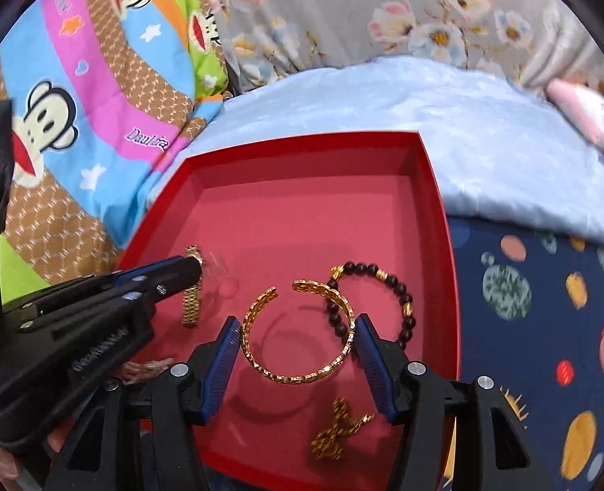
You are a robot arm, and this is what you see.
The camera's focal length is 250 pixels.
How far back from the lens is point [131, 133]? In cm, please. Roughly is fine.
39 centimeters

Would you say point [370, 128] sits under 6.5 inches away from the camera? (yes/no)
No

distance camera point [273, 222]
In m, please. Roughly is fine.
0.22 meters

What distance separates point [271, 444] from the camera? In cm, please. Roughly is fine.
11 centimeters

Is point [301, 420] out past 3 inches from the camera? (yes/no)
Yes

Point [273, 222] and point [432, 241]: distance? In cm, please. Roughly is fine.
13 centimeters

